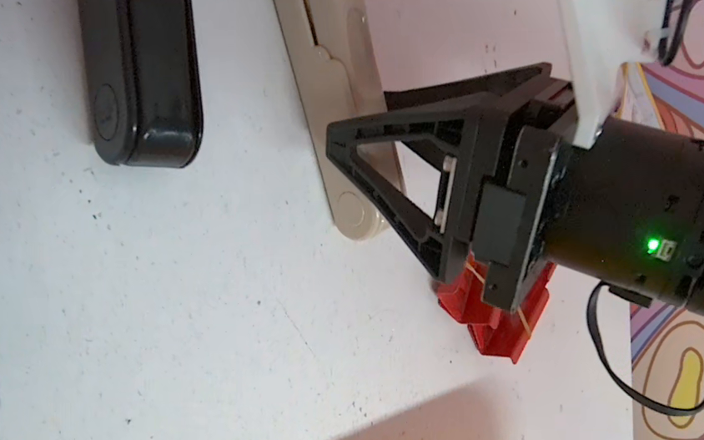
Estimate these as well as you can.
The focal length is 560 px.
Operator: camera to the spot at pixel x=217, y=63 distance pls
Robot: 24.0cm
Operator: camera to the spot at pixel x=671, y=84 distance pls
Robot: 66.4cm
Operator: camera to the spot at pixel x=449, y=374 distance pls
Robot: 34.7cm
